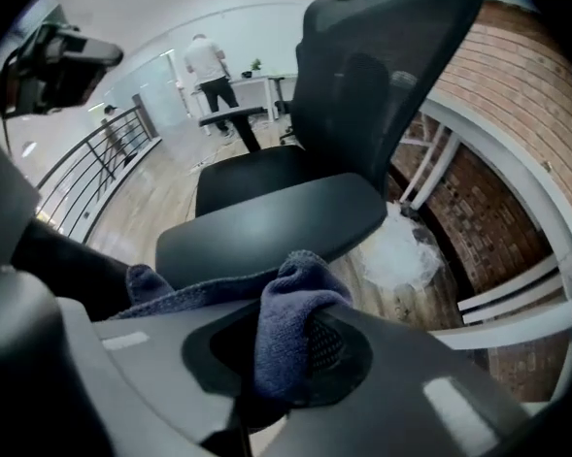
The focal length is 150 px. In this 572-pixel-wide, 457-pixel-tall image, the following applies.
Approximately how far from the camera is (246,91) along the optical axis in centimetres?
208.0

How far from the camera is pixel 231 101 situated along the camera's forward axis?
1.572 m

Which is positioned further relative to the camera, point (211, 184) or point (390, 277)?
point (390, 277)

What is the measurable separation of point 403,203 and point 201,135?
302.7 cm

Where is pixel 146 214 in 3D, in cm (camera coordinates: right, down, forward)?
(-134.4, -12.8, 108.7)

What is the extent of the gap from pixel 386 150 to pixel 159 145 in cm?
393.5

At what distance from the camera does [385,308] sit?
59.3cm

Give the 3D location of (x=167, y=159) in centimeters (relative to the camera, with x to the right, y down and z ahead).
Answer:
(-180.2, -105.2, 174.6)

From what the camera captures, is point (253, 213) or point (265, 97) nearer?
point (253, 213)

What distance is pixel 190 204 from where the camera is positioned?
110.4 cm

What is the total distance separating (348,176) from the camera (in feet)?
0.497

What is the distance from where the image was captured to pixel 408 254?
642mm

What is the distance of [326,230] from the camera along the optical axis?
119 mm

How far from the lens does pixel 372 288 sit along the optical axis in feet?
2.156

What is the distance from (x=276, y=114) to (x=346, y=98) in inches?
98.92

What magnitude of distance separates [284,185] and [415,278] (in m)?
0.784

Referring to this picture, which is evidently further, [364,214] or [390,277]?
[390,277]

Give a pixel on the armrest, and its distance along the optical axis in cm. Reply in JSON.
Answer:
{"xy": [269, 226], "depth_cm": 12.7}
